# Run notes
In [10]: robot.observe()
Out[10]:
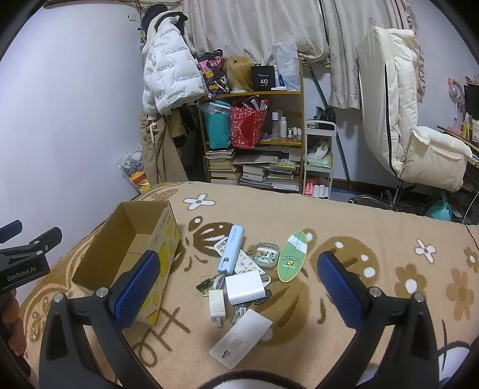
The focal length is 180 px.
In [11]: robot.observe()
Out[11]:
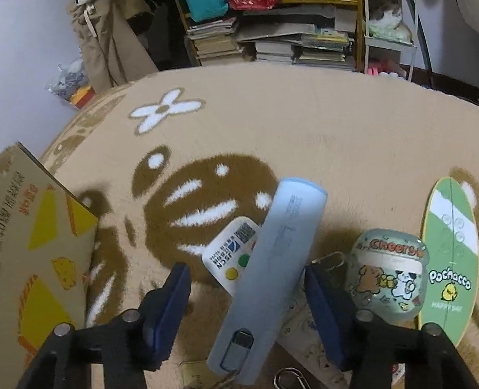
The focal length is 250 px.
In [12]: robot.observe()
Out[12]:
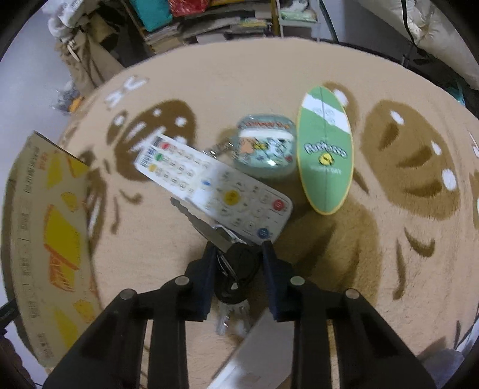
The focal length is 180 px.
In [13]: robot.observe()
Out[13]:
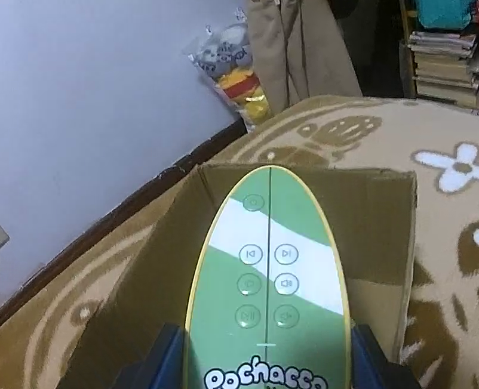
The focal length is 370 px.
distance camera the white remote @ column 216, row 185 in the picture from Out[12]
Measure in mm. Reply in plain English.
The range from the camera to the white remote @ column 216, row 185 in the picture from Out[12] is 144 millimeters.
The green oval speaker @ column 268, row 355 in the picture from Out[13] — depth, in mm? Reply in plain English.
The green oval speaker @ column 268, row 355 in the picture from Out[13] sits 109 millimeters from the camera.
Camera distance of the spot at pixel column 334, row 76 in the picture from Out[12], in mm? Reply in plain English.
The spot at pixel column 334, row 76 in the picture from Out[12] lies at roughly 181 millimeters from the camera.
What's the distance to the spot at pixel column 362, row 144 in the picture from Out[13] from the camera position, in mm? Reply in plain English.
The distance from the camera to the spot at pixel column 362, row 144 in the picture from Out[13] is 421 millimeters.
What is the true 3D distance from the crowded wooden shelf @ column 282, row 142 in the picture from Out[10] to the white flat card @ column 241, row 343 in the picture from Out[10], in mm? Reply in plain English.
distance from the crowded wooden shelf @ column 282, row 142 in the picture from Out[10] to the white flat card @ column 241, row 343 in the picture from Out[10] is roughly 1104 millimeters
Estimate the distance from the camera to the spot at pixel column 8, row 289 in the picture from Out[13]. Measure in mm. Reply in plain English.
The depth of the spot at pixel column 8, row 289 in the picture from Out[13] is 1031 millimeters.
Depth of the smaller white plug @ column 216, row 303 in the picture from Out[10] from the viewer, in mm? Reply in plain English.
The smaller white plug @ column 216, row 303 in the picture from Out[10] is at a depth of 261 millimeters.
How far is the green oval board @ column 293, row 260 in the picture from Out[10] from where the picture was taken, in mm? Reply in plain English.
From where the picture was taken, the green oval board @ column 293, row 260 in the picture from Out[10] is about 362 millimeters away.
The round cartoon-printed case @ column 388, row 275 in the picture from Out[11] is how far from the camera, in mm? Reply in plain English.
The depth of the round cartoon-printed case @ column 388, row 275 in the picture from Out[11] is 116 millimeters.
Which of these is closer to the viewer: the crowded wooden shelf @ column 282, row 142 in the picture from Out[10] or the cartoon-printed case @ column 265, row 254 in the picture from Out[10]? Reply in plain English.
Between the crowded wooden shelf @ column 282, row 142 in the picture from Out[10] and the cartoon-printed case @ column 265, row 254 in the picture from Out[10], the lens is nearest to the cartoon-printed case.
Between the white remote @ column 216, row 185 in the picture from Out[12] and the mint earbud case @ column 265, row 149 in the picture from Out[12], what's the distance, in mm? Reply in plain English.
Between the white remote @ column 216, row 185 in the picture from Out[12] and the mint earbud case @ column 265, row 149 in the picture from Out[12], the distance is 48 millimeters.
